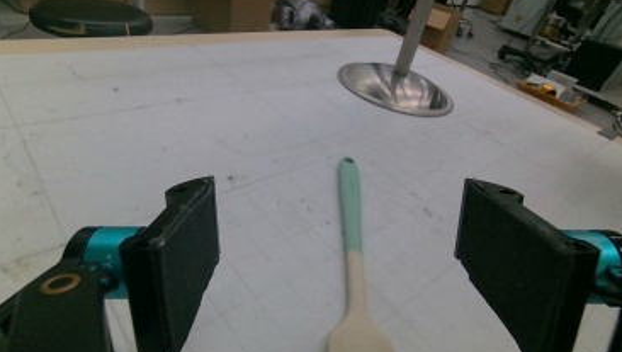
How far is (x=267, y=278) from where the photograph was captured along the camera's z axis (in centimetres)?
19.5

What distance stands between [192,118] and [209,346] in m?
0.201

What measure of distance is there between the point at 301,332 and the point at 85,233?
12.4 centimetres

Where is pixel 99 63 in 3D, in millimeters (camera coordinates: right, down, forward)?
(-207, -110, 355)

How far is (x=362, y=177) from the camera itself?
0.292 meters

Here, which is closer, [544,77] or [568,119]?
[568,119]

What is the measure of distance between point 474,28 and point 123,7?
3.893m

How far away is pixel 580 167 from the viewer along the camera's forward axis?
395 mm

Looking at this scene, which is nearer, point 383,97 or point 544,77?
point 383,97

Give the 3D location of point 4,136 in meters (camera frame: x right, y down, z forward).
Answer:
(-0.206, -0.026, 0.240)

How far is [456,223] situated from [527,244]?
0.203 metres

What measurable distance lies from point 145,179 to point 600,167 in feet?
1.499

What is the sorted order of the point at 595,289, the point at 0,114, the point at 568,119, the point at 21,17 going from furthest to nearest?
the point at 21,17
the point at 568,119
the point at 0,114
the point at 595,289

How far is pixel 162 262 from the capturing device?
67mm

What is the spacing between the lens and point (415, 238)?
0.246 metres

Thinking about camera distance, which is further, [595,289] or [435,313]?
[435,313]

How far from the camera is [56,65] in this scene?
33.5 centimetres

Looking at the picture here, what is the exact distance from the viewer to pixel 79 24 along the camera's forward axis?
95.8 cm

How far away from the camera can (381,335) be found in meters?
0.180

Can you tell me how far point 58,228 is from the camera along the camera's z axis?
0.627ft

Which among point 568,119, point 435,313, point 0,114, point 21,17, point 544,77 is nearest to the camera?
point 435,313

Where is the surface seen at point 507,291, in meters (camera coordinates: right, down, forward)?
(0.044, 0.026, 0.083)

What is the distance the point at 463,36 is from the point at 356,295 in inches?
159.08
